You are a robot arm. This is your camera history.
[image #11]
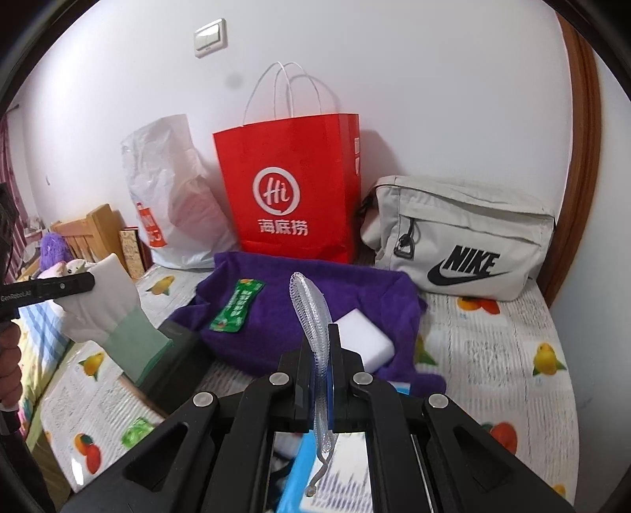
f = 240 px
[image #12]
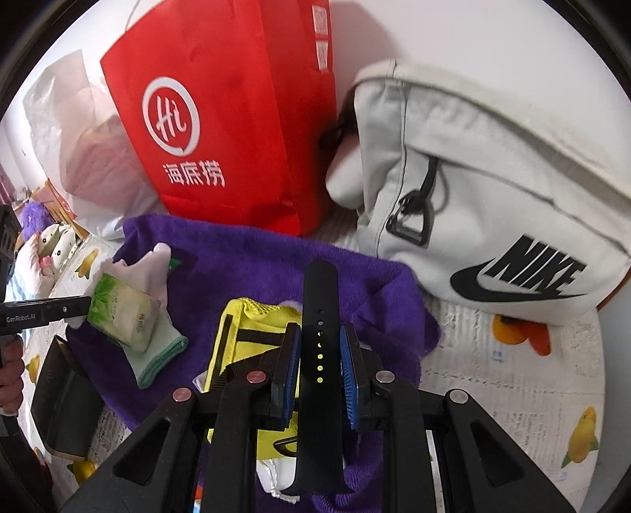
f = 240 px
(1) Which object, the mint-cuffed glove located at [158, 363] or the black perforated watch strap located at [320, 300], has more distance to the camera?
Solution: mint-cuffed glove
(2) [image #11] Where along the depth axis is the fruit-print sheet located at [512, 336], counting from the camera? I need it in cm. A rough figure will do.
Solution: 28
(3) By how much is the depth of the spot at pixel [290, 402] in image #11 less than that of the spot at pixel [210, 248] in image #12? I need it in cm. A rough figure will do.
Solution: 18
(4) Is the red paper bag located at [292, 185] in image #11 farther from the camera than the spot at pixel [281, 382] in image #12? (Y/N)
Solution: Y
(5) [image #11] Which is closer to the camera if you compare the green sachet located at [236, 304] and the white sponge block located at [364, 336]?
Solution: white sponge block
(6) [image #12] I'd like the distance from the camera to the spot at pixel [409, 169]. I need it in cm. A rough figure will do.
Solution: 15
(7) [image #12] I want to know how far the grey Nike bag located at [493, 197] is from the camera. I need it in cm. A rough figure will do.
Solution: 12
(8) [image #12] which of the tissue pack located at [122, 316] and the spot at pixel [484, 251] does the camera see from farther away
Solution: tissue pack located at [122, 316]
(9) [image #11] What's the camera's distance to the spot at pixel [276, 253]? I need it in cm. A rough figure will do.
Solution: 46
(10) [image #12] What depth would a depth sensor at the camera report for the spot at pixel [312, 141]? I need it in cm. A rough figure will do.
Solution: 19
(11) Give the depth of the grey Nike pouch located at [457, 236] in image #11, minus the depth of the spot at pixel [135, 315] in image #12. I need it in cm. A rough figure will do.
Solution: 15
